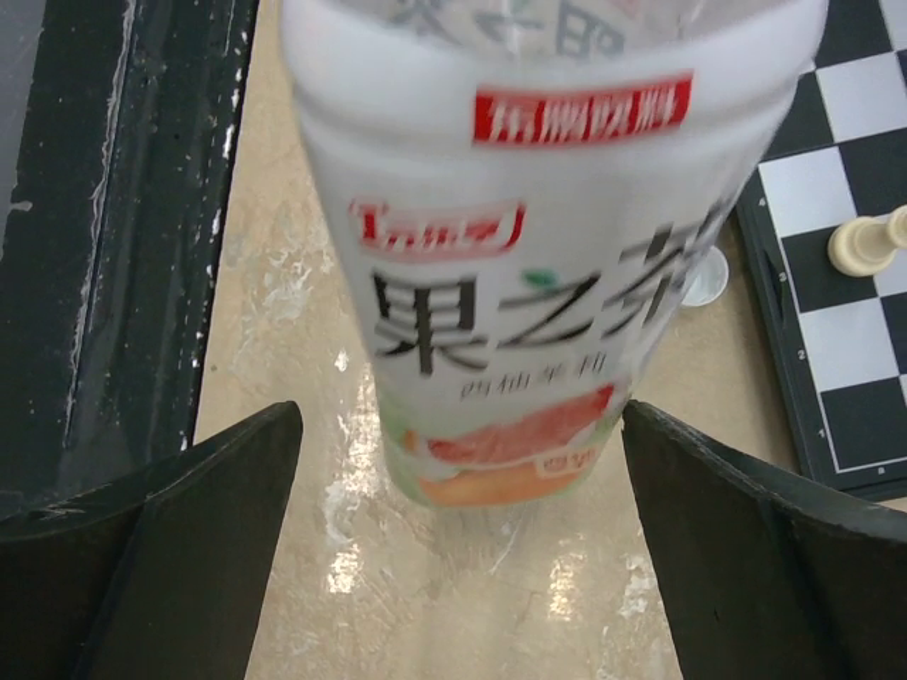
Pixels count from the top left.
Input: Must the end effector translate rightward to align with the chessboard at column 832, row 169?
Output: yes
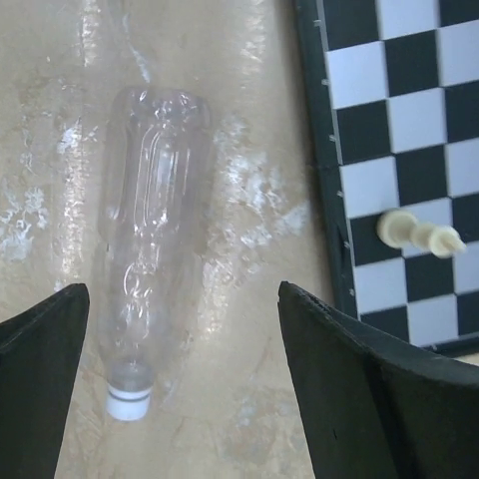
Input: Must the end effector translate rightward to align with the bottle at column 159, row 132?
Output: no
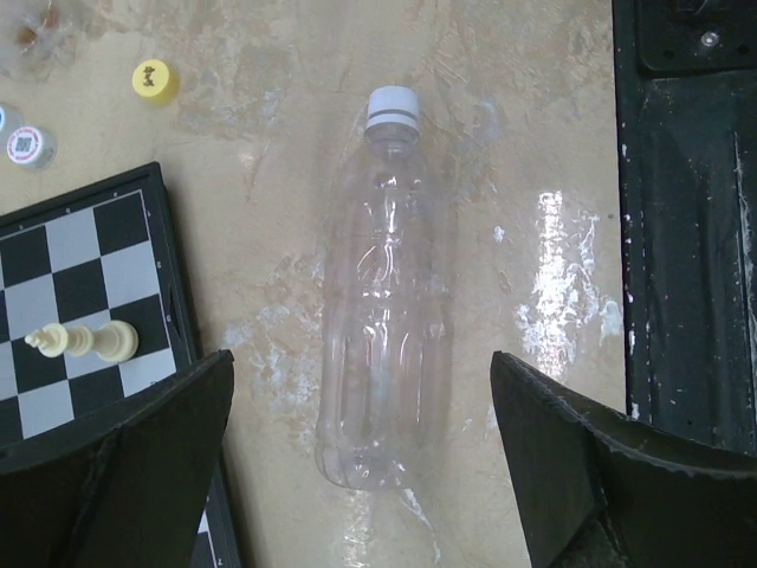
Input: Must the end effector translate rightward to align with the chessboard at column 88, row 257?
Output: no
